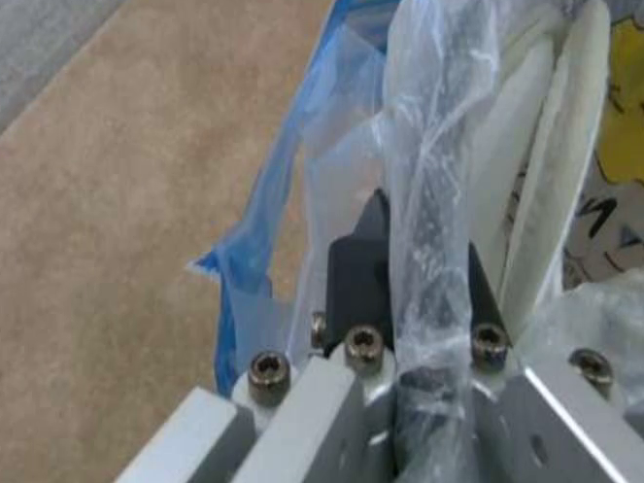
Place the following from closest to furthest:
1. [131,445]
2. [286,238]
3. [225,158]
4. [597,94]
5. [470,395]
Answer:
[470,395] < [597,94] < [131,445] < [286,238] < [225,158]

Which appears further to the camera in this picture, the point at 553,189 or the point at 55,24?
the point at 55,24

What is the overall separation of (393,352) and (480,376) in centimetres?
1.8

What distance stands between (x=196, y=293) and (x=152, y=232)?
3.82 inches

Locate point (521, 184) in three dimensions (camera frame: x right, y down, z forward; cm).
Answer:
(6.1, -1.3, 14.4)

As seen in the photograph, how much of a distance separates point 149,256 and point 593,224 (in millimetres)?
497

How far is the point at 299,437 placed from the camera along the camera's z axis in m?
0.08

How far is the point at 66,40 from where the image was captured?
32.34 inches

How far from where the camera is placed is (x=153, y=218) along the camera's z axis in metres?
0.62

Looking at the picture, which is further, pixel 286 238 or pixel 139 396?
pixel 286 238

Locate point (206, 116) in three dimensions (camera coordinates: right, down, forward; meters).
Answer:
(-0.174, -0.144, 0.736)

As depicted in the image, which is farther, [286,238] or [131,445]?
[286,238]

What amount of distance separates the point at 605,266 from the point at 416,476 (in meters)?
0.20

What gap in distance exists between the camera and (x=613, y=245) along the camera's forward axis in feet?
0.76

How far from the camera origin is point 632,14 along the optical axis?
0.530 ft

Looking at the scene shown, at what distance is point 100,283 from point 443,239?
1.793 feet

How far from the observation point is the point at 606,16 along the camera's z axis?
14.0 centimetres

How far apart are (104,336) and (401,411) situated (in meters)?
0.51

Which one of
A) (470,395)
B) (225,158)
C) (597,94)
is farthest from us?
(225,158)

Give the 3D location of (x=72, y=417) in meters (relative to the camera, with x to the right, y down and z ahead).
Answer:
(-0.243, 0.128, 0.483)

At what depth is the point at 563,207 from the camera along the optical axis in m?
0.14

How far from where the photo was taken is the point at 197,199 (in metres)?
0.64

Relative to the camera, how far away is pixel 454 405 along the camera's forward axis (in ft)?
0.30
